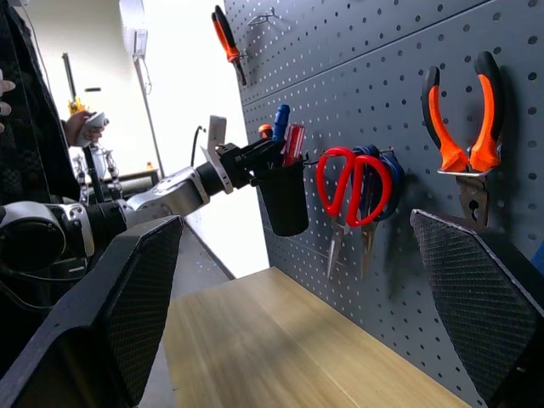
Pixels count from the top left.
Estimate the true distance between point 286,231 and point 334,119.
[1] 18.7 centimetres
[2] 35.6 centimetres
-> 1
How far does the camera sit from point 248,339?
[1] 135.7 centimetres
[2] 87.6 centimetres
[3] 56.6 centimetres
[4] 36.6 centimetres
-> 3
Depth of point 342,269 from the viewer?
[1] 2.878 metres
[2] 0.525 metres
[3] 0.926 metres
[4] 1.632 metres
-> 2
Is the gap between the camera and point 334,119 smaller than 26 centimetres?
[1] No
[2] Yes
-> 1
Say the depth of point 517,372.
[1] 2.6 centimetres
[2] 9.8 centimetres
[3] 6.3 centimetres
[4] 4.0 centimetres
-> 3
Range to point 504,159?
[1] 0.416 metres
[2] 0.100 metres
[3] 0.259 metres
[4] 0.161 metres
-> 3
